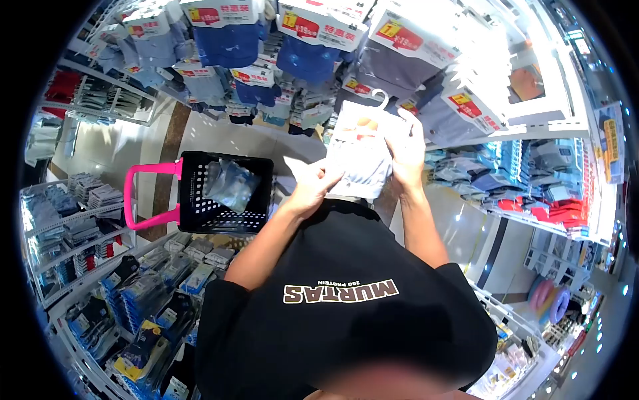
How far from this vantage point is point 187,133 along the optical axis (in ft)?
4.506

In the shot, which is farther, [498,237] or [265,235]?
[498,237]

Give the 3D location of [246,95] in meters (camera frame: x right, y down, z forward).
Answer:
(-0.246, -0.338, 0.476)

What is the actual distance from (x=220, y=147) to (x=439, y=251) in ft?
5.558

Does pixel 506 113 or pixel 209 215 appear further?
pixel 209 215

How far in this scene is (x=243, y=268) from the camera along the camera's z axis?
367 millimetres

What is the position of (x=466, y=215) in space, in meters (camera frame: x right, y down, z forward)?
(1.481, 0.017, 1.908)

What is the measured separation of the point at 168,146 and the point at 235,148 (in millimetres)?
762

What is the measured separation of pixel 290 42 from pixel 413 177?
0.309 meters

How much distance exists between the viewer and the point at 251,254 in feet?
1.214

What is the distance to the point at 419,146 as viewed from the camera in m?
0.320

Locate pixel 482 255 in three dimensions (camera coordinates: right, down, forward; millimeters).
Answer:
(2061, 571, 2201)

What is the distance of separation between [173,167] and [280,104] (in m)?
0.586

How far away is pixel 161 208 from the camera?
1450mm

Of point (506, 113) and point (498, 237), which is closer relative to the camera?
point (506, 113)

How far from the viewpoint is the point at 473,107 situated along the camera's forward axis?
24.5 cm

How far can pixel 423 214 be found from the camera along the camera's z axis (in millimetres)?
352

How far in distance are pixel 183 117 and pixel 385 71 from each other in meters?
1.898

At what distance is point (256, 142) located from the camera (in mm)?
1441

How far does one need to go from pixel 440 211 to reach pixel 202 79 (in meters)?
1.972

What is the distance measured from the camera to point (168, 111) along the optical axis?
1.317 m

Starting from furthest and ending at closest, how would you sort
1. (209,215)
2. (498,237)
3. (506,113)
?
(498,237) > (209,215) > (506,113)

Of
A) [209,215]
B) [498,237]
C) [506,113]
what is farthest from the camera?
[498,237]
